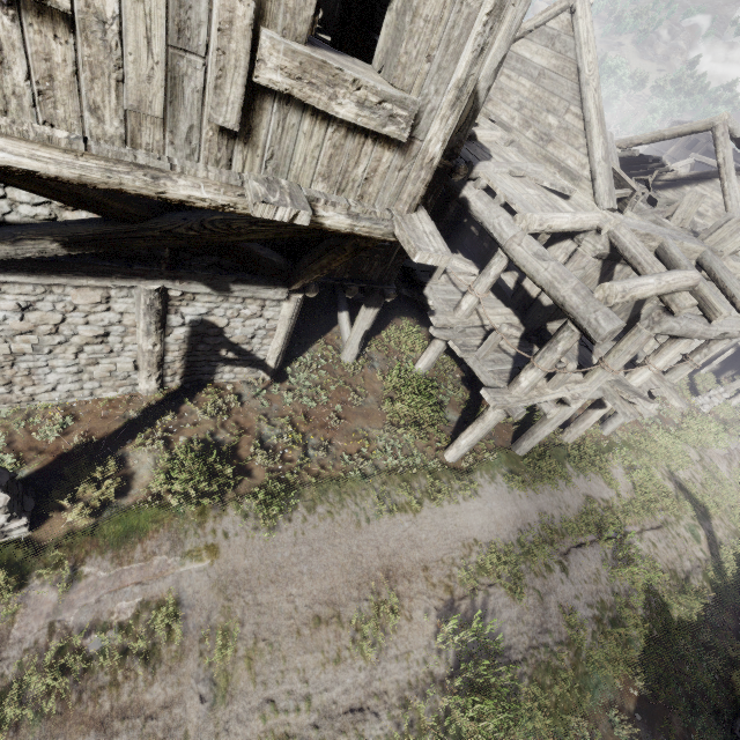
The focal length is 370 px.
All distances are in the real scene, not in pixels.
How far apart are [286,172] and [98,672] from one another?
21.6ft

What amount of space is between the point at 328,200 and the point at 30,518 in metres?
6.58

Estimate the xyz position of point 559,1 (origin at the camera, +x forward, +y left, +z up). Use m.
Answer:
(9.20, -4.70, 9.15)

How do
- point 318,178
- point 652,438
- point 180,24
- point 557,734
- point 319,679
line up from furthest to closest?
point 652,438 → point 557,734 → point 319,679 → point 318,178 → point 180,24

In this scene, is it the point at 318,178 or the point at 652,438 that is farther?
the point at 652,438

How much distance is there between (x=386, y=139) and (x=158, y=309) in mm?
4761

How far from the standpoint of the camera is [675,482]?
12.6m

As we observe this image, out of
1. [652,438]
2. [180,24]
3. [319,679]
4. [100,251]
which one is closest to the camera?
[180,24]

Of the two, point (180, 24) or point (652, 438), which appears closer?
point (180, 24)

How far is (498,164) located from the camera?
29.9ft

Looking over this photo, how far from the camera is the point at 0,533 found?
527cm

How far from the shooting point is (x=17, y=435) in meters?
6.46

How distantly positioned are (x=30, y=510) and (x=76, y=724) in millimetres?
2906

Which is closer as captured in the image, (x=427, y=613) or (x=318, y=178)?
(x=318, y=178)

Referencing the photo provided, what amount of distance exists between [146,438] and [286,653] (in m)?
4.51

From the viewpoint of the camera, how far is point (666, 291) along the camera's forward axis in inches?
279

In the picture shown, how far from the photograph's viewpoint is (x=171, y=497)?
6.62m

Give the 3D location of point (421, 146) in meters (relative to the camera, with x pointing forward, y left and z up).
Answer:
(3.52, -0.49, 2.13)

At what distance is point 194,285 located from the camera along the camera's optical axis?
6117 millimetres

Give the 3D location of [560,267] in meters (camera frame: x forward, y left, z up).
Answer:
(7.20, -3.70, 1.99)

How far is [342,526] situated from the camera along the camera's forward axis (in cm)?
721

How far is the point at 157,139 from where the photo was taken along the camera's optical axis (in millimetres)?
2693

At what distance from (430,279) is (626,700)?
10.0m
